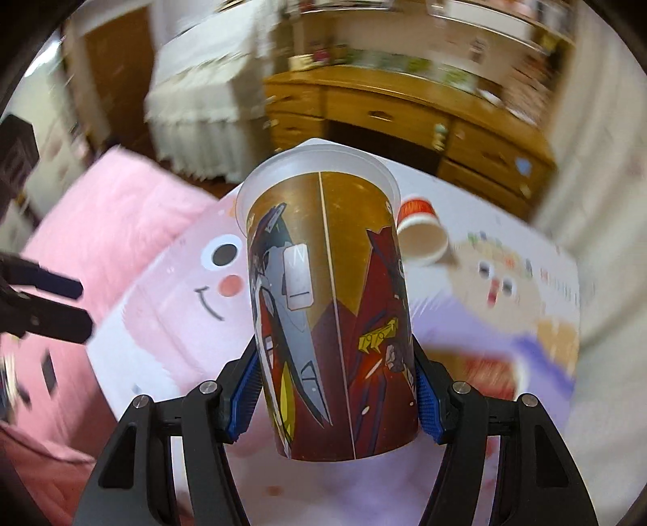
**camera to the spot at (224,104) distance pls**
965 mm.

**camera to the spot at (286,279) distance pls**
82 mm.

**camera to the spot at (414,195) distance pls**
420 mm.

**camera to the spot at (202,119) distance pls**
1086 mm.

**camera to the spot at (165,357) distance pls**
266 mm.

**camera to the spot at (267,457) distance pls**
208 mm.

